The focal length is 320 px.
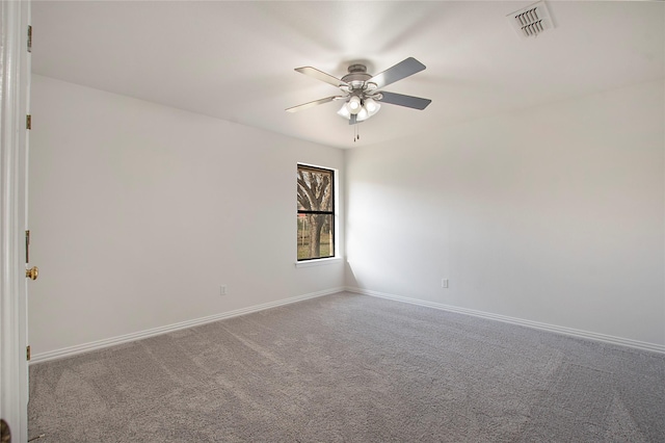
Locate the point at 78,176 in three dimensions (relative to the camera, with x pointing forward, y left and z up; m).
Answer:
(2.89, 2.31, 0.41)

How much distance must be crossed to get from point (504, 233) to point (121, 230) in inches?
165

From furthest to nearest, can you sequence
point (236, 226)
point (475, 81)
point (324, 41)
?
point (236, 226) → point (475, 81) → point (324, 41)

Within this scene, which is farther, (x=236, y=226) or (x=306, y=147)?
(x=306, y=147)

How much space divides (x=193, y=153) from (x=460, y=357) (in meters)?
3.46

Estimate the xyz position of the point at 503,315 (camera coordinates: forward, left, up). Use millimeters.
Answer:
(3793, -2040, -1122)

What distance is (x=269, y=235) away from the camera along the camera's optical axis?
4395 mm

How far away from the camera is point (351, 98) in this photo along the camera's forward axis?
267 cm

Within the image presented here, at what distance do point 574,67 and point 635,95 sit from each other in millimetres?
939

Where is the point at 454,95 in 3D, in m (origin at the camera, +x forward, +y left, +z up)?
(3.17, -1.22, 1.26)

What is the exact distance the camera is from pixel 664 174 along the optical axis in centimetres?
287

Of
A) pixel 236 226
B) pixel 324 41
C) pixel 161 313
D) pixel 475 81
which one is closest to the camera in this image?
pixel 324 41

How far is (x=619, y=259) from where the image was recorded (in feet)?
10.1

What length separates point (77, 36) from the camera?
2.18 meters

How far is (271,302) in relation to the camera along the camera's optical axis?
14.4ft

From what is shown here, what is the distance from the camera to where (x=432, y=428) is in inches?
73.0

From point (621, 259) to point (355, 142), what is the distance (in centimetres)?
353

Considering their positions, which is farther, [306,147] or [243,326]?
[306,147]

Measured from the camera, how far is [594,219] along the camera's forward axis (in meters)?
3.21

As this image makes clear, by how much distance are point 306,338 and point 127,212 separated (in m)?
2.18

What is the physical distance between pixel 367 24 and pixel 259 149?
100 inches

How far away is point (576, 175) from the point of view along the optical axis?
331cm
